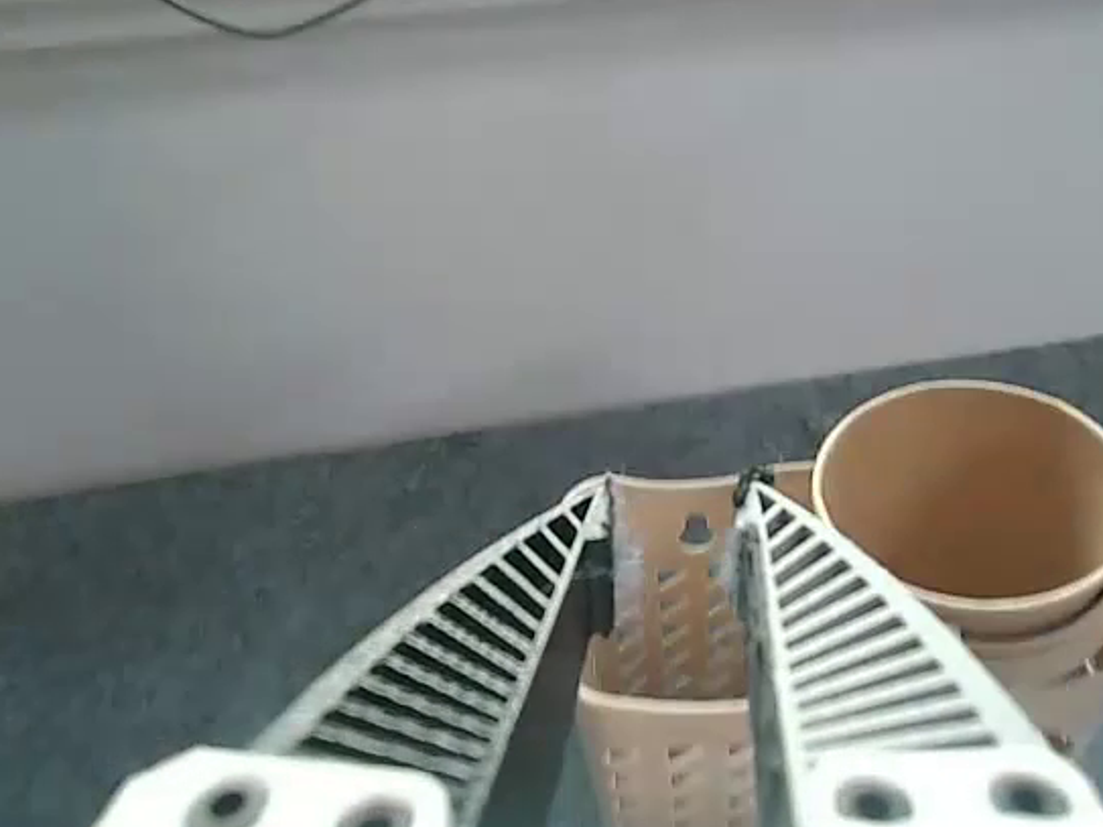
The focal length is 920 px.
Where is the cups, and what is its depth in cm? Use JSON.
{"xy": [980, 496], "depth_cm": 26.2}
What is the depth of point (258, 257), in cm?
42.9
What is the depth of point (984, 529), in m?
0.268
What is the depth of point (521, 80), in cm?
39.3
